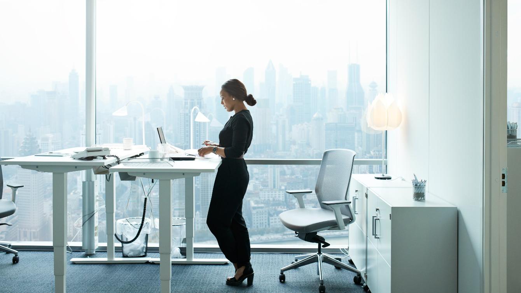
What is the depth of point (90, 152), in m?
3.006
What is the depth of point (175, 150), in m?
3.428
